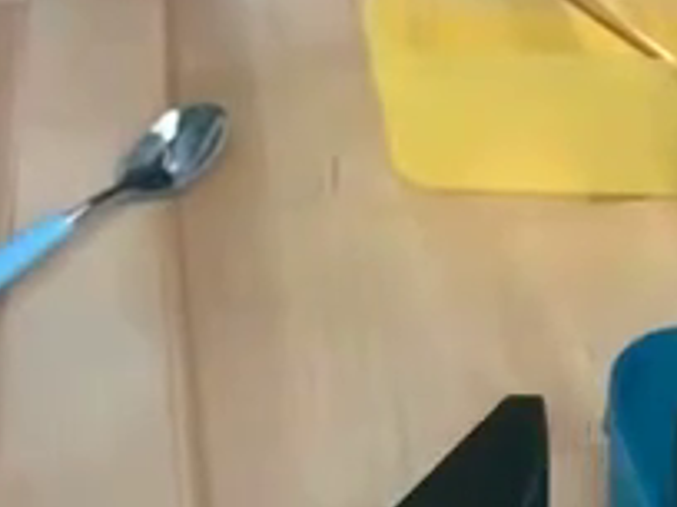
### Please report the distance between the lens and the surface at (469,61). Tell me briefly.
From where the picture was taken, the surface at (469,61) is about 34.6 centimetres away.

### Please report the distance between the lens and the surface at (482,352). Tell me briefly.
From where the picture was taken, the surface at (482,352) is about 34.0 centimetres away.

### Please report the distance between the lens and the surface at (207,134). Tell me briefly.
From where the picture was taken, the surface at (207,134) is about 40.2 centimetres away.

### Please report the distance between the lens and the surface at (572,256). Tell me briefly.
From where the picture was taken, the surface at (572,256) is about 36.4 centimetres away.

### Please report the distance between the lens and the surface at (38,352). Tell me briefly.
From where the picture was taken, the surface at (38,352) is about 35.2 centimetres away.

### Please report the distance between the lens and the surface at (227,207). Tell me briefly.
From where the picture was taken, the surface at (227,207) is about 38.9 centimetres away.

